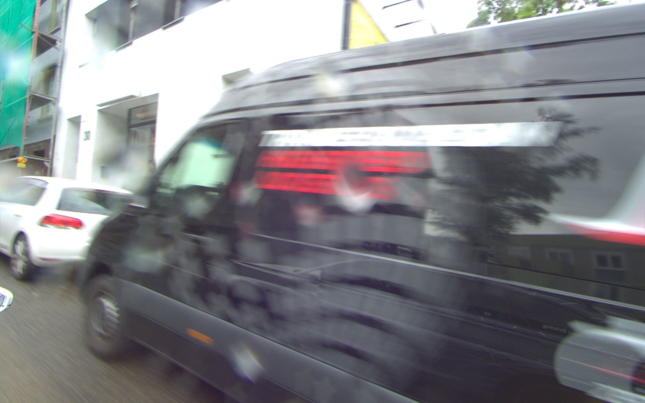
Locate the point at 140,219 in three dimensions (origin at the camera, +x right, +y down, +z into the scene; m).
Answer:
(-1.51, 0.07, 2.73)

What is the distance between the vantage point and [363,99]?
6.25 ft

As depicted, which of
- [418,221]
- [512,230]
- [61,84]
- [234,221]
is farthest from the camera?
[61,84]

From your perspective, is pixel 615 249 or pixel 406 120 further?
pixel 406 120

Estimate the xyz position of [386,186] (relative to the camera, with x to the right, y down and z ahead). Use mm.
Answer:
(315, -115, 1683)

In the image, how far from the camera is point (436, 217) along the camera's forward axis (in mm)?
1532

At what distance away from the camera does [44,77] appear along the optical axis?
1295 cm

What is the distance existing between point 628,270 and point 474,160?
2.18 ft

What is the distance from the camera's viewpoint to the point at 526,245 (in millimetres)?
1345

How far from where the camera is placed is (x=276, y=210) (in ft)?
6.59

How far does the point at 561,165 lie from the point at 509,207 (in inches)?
10.4

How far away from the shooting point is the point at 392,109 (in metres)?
1.74

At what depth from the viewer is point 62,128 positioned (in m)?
11.3

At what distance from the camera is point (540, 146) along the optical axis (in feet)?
4.48

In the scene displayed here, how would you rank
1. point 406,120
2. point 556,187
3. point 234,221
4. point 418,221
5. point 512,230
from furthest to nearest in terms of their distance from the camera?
point 234,221
point 406,120
point 418,221
point 512,230
point 556,187

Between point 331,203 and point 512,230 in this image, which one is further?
point 331,203

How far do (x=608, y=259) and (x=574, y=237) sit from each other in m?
0.19

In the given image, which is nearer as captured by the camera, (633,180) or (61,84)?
(633,180)

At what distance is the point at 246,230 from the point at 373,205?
2.86 feet

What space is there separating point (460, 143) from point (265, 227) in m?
1.16

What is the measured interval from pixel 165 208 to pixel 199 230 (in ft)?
1.70

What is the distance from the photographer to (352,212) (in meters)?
1.81

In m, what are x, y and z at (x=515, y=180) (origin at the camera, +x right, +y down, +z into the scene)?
(0.80, -0.12, 1.38)
